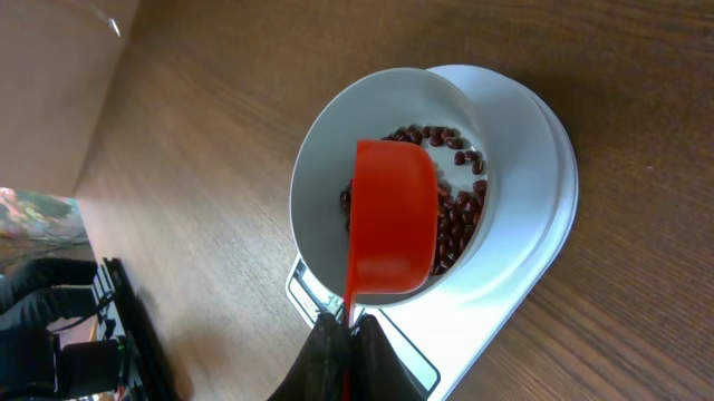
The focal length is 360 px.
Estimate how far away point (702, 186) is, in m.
0.168
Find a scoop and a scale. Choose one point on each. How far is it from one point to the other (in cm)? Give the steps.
Scoop: at (393, 212), depth ≈ 9.8 cm
Scale: at (440, 328), depth ≈ 21.2 cm
Offset in the image plane ≈ 8.2 cm
Depth offset = 21.2 − 9.8 = 11.4 cm
Distance = √(offset in the image plane² + depth offset²) = √(8.2² + 11.4²) = 14.0 cm
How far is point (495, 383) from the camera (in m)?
0.209
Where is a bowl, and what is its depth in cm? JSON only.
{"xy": [397, 98], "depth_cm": 20.5}
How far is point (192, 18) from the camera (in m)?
0.568
